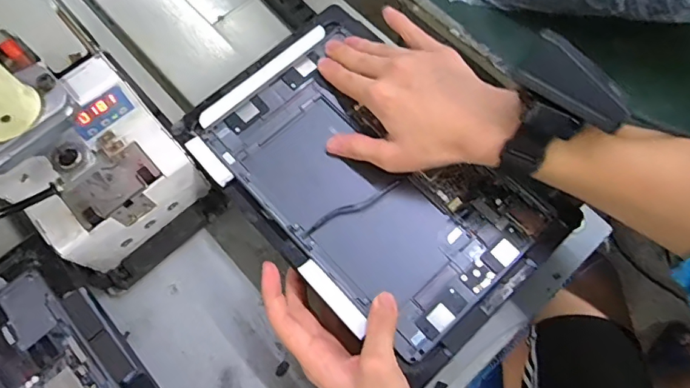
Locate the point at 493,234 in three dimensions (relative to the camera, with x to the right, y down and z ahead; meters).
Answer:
(0.118, 0.032, 0.379)

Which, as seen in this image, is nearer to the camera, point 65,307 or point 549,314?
point 65,307

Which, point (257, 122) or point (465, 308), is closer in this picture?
point (465, 308)

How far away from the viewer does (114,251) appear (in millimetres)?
417

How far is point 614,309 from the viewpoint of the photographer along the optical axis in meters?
0.591

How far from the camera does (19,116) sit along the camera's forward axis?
0.248 metres

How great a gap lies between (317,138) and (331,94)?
4.4 centimetres

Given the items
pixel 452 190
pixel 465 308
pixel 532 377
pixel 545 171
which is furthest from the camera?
pixel 532 377

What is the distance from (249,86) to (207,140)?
0.205 feet

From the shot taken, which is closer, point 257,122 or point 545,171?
point 545,171

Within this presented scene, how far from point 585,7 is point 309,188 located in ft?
1.025

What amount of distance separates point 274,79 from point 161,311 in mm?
239

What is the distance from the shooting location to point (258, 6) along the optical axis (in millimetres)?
572

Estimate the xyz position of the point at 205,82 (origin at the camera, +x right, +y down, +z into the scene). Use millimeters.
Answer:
(-150, -121, 515)

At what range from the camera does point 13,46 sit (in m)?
0.274

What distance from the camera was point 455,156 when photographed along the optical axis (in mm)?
347

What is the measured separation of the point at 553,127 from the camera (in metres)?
0.295

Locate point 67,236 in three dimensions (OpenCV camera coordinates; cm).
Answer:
(-21.3, 3.3, 36.7)

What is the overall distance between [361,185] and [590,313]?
0.384 m

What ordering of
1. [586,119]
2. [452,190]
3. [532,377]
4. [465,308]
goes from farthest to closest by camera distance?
[532,377] → [452,190] → [465,308] → [586,119]

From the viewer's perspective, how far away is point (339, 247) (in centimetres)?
38.0

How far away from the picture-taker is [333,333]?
0.376m

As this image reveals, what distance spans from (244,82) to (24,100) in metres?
0.201
